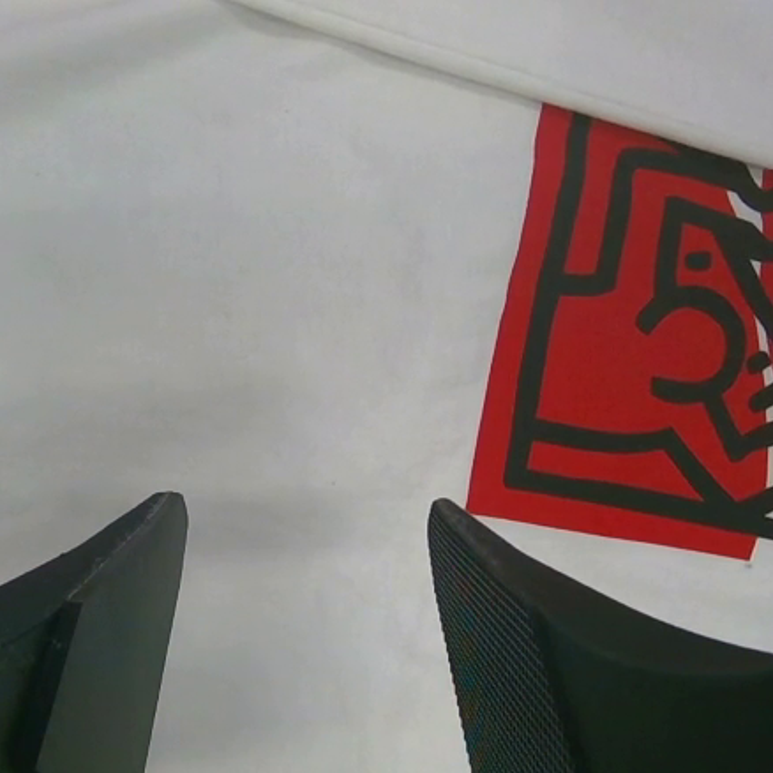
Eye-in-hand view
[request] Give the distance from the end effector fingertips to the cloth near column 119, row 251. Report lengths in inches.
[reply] 4.4 in
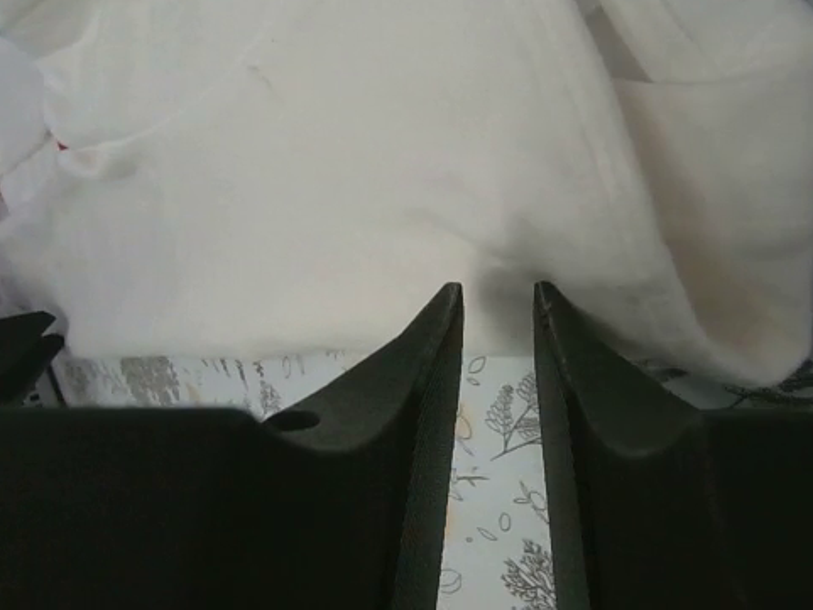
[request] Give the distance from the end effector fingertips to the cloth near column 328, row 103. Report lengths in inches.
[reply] 3.0 in
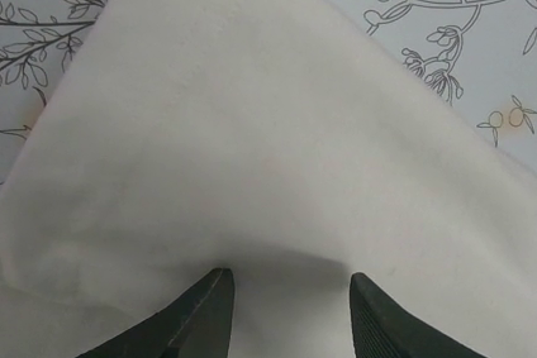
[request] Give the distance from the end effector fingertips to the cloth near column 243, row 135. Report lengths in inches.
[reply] 1.8 in
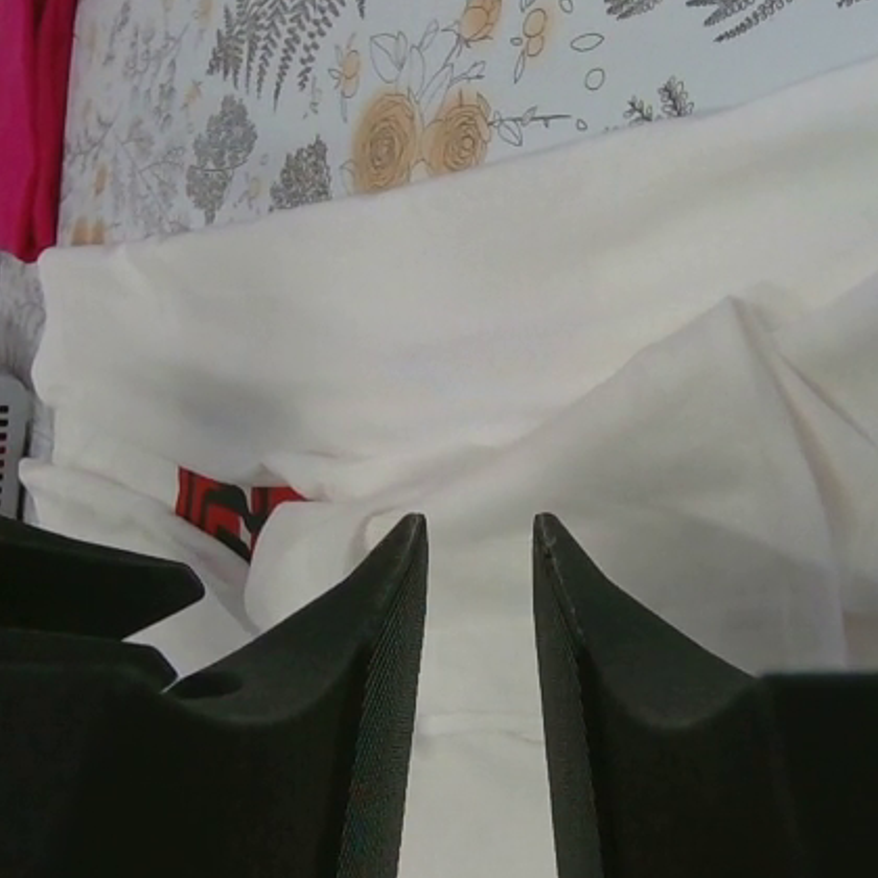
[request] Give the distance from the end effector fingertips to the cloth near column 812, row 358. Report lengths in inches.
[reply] 2.9 in
